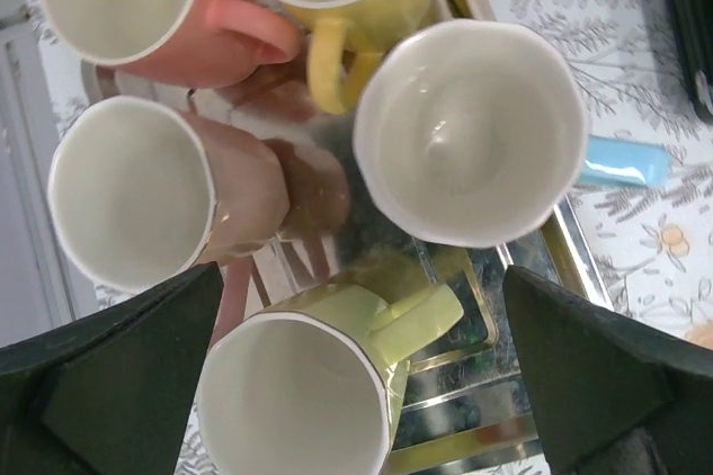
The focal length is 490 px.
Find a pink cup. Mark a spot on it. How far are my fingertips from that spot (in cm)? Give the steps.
Where the fingertips would meet: pixel (360, 276), depth ≈ 14.9 cm
Pink cup: pixel (151, 8), depth ≈ 26.1 cm
Forward = object depth − fingertip depth = 26.1 − 14.9 = 11.2 cm
Right of the fingertips ≈ -11.5 cm
Down from the fingertips ≈ -13.2 cm
Total distance = √(forward² + right² + down²) = √(11.2² + (-11.5)² + (-13.2)²) = 20.8 cm
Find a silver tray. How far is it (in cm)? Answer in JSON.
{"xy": [465, 429], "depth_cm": 29.0}
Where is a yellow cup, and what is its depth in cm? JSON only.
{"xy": [363, 1], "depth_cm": 19.3}
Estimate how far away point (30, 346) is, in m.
0.084
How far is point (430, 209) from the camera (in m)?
0.187
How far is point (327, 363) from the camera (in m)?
0.304
